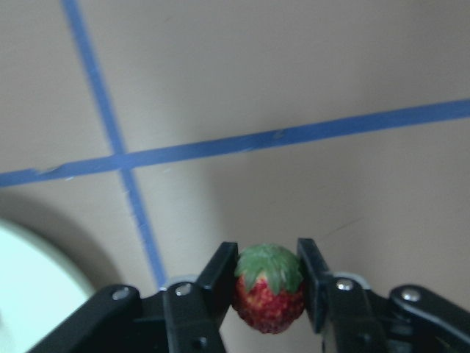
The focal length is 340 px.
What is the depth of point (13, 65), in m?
0.204
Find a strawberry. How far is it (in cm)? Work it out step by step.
Pixel: (268, 297)
Edges: (265, 332), (272, 244)
Size in the image = sqrt((272 - 265)^2 + (332 - 244)^2) = 88 px
Physical size ≈ 3.4 cm
Depth = focal length * physical size / size in the image = 340 * 3.4 / 88 = 13.1 cm
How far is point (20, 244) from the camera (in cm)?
22.7
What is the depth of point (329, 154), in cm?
19.6
